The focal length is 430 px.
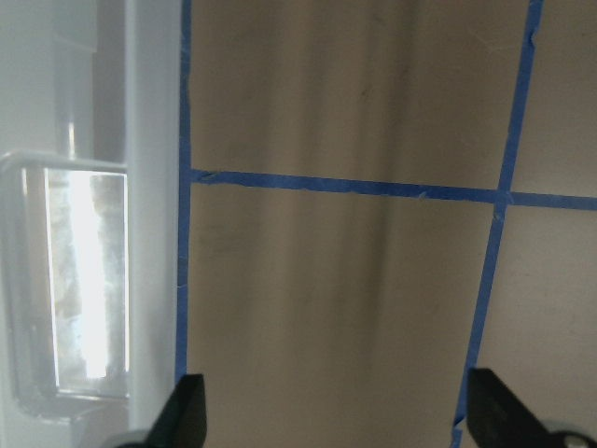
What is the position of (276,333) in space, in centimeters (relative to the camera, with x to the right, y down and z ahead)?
(-1.9, 8.7, 34.3)

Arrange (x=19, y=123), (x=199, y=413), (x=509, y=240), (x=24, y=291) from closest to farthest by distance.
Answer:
(x=199, y=413) → (x=19, y=123) → (x=24, y=291) → (x=509, y=240)

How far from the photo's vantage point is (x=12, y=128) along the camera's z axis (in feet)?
0.936

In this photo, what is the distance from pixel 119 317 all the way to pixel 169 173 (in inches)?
4.58

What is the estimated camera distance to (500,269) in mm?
341

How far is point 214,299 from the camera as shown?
13.11 inches

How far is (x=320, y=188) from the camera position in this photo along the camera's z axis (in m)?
0.317

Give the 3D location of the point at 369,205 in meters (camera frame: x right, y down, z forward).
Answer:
(0.052, -0.014, 0.323)

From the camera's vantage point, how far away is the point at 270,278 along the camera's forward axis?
1.088 feet

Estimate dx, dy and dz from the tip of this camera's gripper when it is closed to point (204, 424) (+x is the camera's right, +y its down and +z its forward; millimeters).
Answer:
(-44, 11, -12)

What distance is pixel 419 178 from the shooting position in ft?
1.049

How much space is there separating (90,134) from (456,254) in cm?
28.0

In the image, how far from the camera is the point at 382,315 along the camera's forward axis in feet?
1.131

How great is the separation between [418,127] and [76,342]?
300 millimetres

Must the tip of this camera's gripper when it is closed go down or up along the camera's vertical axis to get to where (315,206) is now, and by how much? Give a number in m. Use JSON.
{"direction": "up", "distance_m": 0.070}

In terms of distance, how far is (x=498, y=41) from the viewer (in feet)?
0.983

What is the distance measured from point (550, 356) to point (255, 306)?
251 millimetres

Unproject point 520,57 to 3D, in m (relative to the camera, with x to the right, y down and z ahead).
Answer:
(0.154, -0.117, 0.303)

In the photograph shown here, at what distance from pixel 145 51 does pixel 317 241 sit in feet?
0.579

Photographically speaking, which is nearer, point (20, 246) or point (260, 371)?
point (20, 246)

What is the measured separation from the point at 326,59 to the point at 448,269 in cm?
18.2

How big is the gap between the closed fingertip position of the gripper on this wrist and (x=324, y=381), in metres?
0.208

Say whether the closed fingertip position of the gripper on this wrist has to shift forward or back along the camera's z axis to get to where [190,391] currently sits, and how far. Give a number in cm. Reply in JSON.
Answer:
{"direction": "back", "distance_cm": 2.8}

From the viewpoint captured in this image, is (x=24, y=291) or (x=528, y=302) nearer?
(x=24, y=291)

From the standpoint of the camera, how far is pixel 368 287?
33.8cm

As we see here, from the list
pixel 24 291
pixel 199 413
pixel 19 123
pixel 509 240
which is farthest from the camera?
pixel 509 240

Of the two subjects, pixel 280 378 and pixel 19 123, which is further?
pixel 280 378
